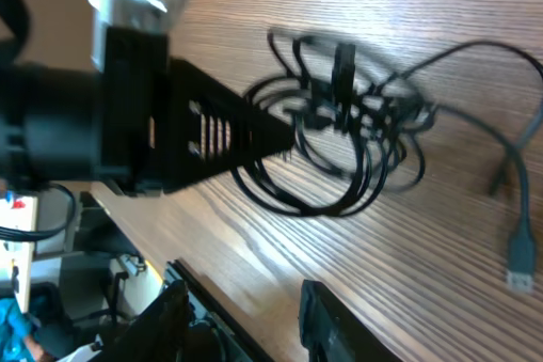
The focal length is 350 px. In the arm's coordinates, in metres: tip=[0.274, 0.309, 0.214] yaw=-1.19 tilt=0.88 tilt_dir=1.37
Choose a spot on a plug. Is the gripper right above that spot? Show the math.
Plug: at (522, 261)
Spot straight below the gripper: (468, 220)
Error right in the picture ≈ 0.032 m
Error up in the picture ≈ -0.023 m
Picture right, in the arm's axes = (cos(yaw), sin(yaw)) = (cos(-1.19), sin(-1.19)) = (0.372, -0.928)
Picture up, in the arm's axes = (-sin(yaw), cos(yaw)) = (0.928, 0.372)
Move = error right × picture right + error up × picture up = 0.032 × (0.372, -0.928) + (-0.023) × (0.928, 0.372) = (-0.009, -0.038) m
Target = tip + move = (0.274, 0.309) + (-0.009, -0.038) = (0.265, 0.271) m
Length of the move = √((-0.009)² + (-0.038)²) = 0.039 m
Lined up (within 0.02 m)? 0.039 ≥ 0.02, so no
